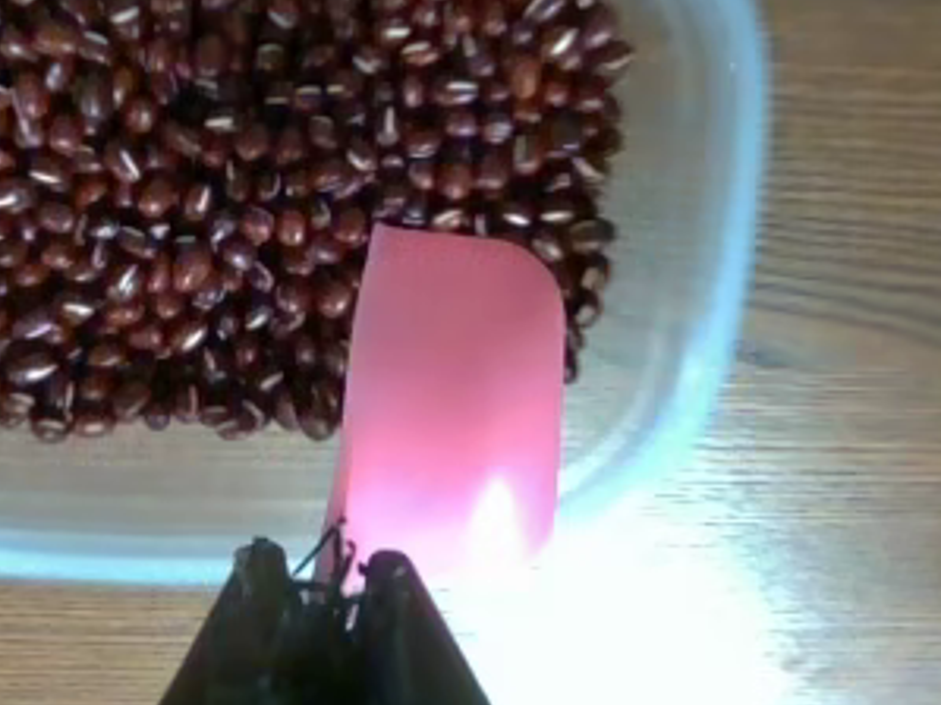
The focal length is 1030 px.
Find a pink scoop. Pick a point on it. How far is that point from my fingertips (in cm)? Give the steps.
Where the fingertips would meet: at (341, 599), depth ≈ 9.5 cm
Pink scoop: at (454, 401), depth ≈ 10.7 cm
Forward = object depth − fingertip depth = 10.7 − 9.5 = 1.2 cm
Right of the fingertips ≈ 1.2 cm
Down from the fingertips ≈ -1.6 cm
Total distance = √(forward² + right² + down²) = √(1.2² + 1.2² + (-1.6)²) = 2.3 cm
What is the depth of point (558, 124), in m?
0.176
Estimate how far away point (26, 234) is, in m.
0.176
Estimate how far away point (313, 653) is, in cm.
8.0
